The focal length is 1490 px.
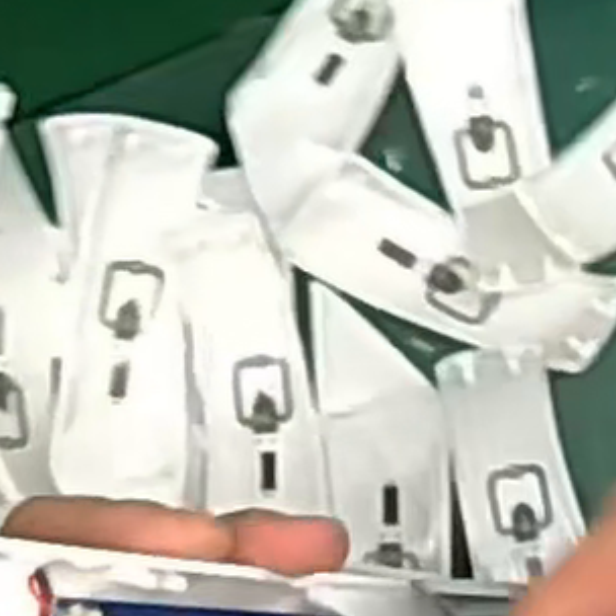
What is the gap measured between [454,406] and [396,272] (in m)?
0.069

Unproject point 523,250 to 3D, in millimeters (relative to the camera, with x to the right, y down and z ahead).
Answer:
(87, -23, 605)

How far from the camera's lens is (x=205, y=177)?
609 mm

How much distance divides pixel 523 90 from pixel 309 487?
0.187 meters

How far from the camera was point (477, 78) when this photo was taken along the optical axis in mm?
630

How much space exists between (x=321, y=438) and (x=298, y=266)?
0.251 feet

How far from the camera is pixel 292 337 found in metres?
0.604

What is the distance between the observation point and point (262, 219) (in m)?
0.590

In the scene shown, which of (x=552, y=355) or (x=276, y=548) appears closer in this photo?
(x=276, y=548)

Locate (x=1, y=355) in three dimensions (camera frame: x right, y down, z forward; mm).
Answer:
(-125, 20, 621)

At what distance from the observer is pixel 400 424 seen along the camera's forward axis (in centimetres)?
59.7

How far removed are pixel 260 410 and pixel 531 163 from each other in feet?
0.504

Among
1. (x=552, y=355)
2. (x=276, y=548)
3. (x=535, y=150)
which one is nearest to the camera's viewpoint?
(x=276, y=548)

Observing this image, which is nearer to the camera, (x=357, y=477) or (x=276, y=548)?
(x=276, y=548)

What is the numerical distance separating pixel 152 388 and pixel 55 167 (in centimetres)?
9.5

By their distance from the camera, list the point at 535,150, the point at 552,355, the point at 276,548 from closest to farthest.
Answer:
the point at 276,548
the point at 552,355
the point at 535,150

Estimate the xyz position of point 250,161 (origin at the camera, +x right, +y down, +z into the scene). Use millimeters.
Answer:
(-23, -58, 609)

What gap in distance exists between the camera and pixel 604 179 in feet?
2.018

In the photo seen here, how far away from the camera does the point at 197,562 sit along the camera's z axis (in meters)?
0.274

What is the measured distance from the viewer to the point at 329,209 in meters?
0.640

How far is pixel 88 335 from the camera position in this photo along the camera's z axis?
2.009 feet

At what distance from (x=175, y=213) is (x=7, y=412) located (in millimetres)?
110
